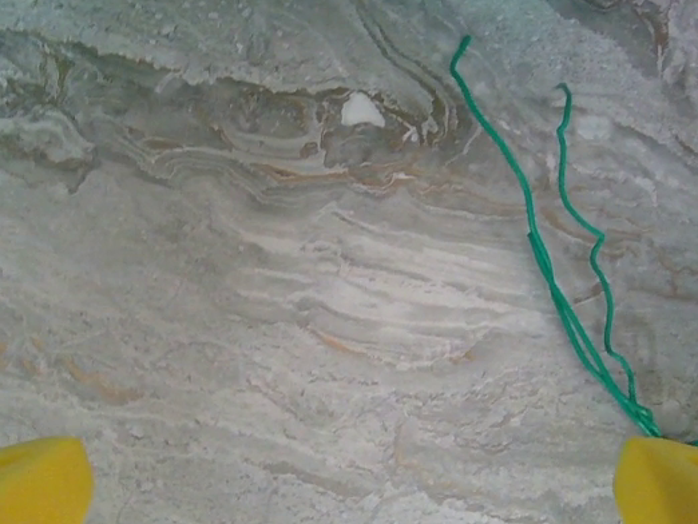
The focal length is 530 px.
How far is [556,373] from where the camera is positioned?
0.839 feet

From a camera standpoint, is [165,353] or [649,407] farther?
[649,407]

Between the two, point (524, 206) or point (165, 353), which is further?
point (524, 206)

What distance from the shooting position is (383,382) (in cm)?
23.4

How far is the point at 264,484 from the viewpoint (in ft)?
0.700

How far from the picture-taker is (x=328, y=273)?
0.237 metres

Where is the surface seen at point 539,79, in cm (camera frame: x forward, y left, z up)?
(28.6, -10.3, 9.9)

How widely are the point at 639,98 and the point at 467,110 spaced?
0.111 metres

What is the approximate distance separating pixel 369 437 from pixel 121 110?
0.179 metres

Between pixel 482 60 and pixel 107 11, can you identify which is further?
pixel 482 60

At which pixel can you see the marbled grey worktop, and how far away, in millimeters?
(244, 284), 227 millimeters

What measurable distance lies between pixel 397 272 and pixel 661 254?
15.2cm

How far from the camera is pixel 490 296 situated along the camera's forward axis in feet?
0.835

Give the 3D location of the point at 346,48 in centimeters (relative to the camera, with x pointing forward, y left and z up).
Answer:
(26.1, 0.1, 10.5)

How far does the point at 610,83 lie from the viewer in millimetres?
298

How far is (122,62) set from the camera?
0.232m

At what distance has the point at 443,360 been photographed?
0.243m

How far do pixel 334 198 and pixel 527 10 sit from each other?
0.161m
